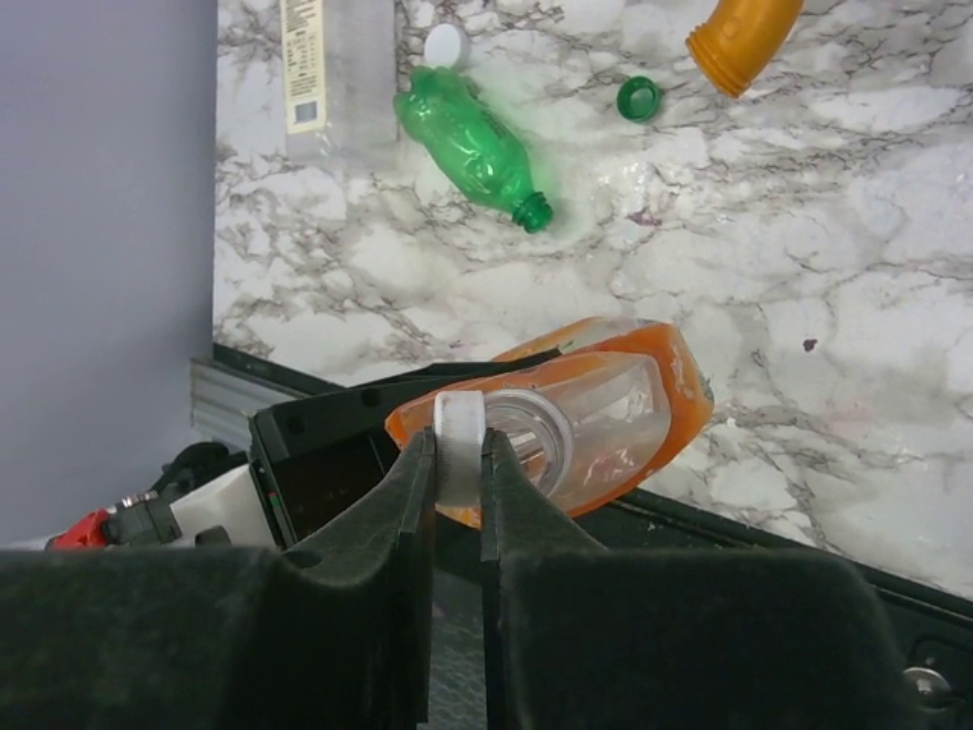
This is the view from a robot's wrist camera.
<question>If you put the slim green bottle next to the dark green cap at x=639, y=98 on a table, which would be longer?</question>
<answer>slim green bottle</answer>
<question>how far and which way, in camera directions (left/right, up/down, forward/back), is the slim green bottle at x=472, y=145 from the dark green cap at x=639, y=98? I need it in inches.</question>
<answer>left 4.8, then down 1.0, then forward 1.1</answer>
<question>If the robot picked up the orange tap handle, which horizontal direction would it need to carry it to reach the slim green bottle?</question>
<answer>left</answer>
